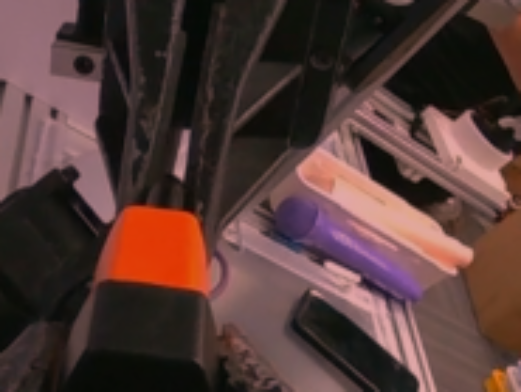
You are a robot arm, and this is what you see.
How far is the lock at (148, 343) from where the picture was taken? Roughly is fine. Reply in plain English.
The camera is 10 centimetres from the lock at (148, 343).
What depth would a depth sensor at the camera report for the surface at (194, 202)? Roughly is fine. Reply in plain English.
That's 16 centimetres.
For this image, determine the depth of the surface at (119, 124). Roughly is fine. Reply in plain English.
Around 22 centimetres.
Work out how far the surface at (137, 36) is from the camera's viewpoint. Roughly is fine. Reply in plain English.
I'd estimate 18 centimetres.
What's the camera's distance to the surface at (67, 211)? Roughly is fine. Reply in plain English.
52 centimetres.
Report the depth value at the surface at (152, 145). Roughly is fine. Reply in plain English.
17 centimetres from the camera.
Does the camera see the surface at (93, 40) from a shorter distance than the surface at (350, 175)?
Yep.
